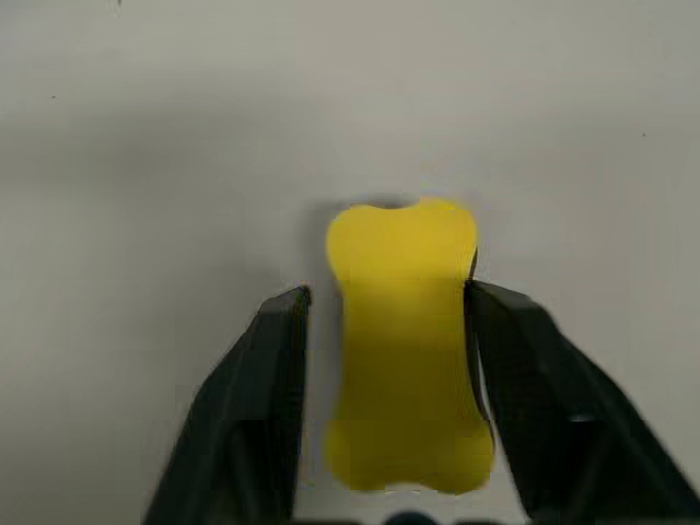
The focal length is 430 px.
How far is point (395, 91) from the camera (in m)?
0.14
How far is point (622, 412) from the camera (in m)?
0.07
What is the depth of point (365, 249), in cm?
10.1
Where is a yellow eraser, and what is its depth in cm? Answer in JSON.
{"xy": [405, 339], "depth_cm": 9.6}
